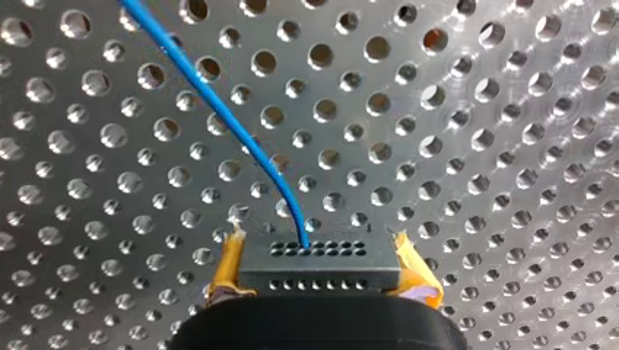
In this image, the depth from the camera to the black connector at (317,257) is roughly 12cm.
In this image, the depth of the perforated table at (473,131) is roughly 17cm.
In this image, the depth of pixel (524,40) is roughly 16cm.
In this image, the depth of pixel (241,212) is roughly 19cm.
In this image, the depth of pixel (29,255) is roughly 19cm.
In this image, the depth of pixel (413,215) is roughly 19cm.
